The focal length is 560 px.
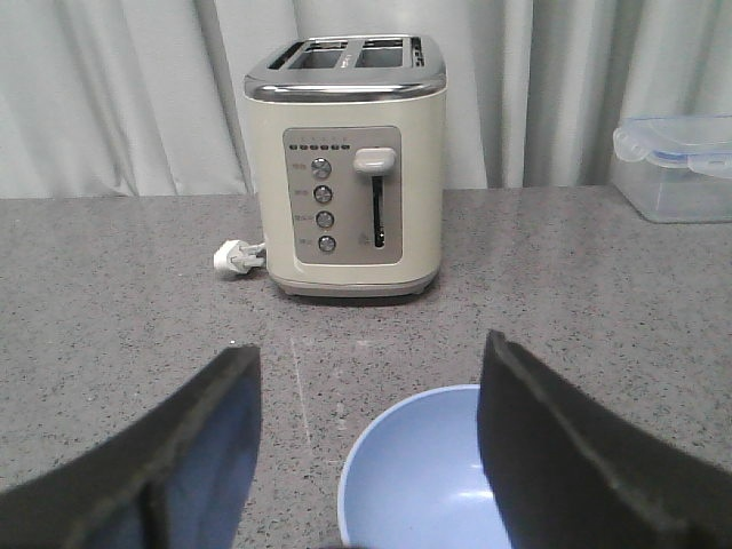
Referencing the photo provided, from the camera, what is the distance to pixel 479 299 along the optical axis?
1.546 feet

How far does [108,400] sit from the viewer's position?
1.254ft

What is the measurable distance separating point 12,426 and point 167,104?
1.282 feet

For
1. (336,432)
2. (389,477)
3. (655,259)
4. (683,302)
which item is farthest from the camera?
(655,259)

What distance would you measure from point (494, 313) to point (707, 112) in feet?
1.370

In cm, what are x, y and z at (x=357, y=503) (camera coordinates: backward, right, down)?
(-25.6, -0.4, 11.5)

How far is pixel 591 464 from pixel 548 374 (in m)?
0.024

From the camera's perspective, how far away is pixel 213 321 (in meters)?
0.457

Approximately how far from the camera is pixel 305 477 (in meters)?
0.321

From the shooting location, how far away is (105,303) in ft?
1.605

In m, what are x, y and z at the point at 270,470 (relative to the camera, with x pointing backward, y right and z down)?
(-0.327, -0.056, 0.128)

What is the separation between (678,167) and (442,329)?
296 mm

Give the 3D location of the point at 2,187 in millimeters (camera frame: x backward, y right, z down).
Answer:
(-705, -454, -77)

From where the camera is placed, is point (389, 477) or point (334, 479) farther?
point (334, 479)

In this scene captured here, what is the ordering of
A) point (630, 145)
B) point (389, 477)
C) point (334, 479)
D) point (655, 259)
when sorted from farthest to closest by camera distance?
point (630, 145), point (655, 259), point (334, 479), point (389, 477)

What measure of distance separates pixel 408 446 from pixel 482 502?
0.050m

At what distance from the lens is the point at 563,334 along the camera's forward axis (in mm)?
425

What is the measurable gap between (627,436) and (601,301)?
0.413 m

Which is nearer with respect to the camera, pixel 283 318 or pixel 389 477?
pixel 389 477

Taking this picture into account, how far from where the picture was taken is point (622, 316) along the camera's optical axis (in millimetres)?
443

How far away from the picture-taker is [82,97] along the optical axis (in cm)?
64.3

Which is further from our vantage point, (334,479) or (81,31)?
(81,31)

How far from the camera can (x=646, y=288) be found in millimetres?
475
